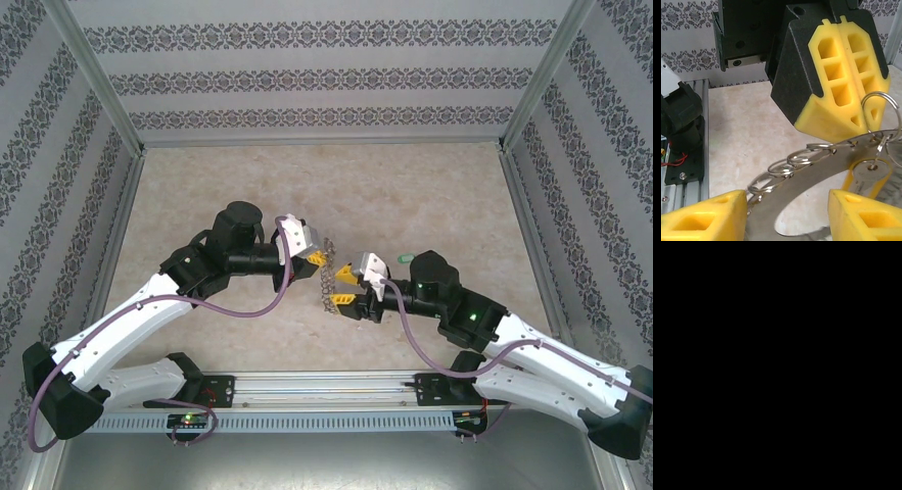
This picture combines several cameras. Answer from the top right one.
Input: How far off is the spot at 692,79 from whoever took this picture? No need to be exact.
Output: 0.70 m.
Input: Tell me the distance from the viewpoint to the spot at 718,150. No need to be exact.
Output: 0.46 m.
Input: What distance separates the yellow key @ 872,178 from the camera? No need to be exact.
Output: 0.10 m.
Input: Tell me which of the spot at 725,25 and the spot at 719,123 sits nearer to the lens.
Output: The spot at 725,25.
